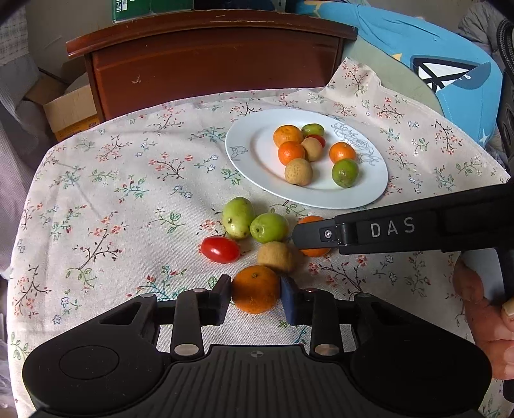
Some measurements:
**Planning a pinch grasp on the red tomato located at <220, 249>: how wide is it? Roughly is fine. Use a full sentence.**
For the red tomato located at <220, 249>, the width is 21 mm.

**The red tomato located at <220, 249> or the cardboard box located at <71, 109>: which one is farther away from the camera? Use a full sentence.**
Looking at the red tomato located at <220, 249> and the cardboard box located at <71, 109>, the one further back is the cardboard box.

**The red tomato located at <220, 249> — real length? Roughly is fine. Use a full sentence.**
The actual length of the red tomato located at <220, 249> is close to 32 mm.

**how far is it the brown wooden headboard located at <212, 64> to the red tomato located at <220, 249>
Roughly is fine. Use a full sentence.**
The brown wooden headboard located at <212, 64> and the red tomato located at <220, 249> sit about 302 mm from each other.

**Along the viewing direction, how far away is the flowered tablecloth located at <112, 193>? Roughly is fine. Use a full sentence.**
The scene depth at the flowered tablecloth located at <112, 193> is 227 mm.

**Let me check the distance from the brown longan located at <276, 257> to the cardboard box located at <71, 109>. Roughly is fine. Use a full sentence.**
As the crow flies, the brown longan located at <276, 257> to the cardboard box located at <71, 109> is 489 mm.

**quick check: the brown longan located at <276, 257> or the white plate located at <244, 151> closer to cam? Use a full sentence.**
Comparing the brown longan located at <276, 257> and the white plate located at <244, 151>, the smaller distance from the camera belongs to the brown longan.

